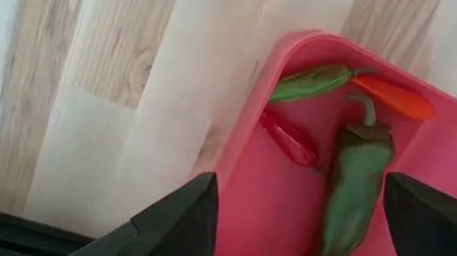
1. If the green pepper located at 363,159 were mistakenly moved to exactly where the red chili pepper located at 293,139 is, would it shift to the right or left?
Left.
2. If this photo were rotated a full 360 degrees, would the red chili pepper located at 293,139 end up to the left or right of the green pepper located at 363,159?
Left.
